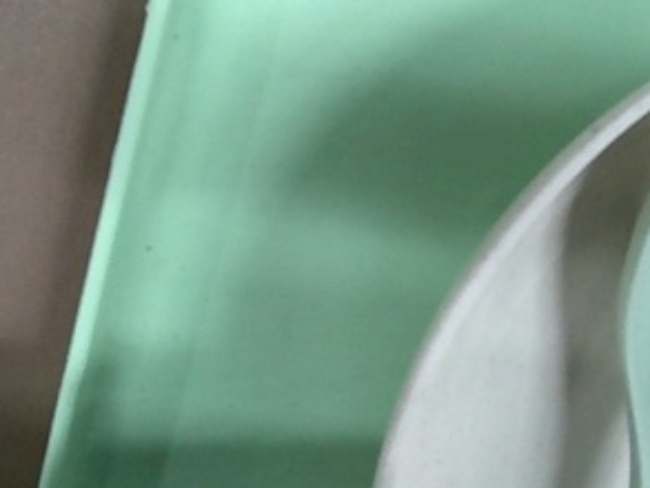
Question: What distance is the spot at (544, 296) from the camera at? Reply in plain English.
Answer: Approximately 158 mm.

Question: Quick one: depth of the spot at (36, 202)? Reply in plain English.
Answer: About 166 mm.

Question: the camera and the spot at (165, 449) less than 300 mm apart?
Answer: Yep.

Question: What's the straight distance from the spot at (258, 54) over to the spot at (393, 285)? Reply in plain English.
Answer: My estimate is 55 mm.

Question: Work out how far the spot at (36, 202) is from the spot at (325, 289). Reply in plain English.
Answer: Just about 57 mm.

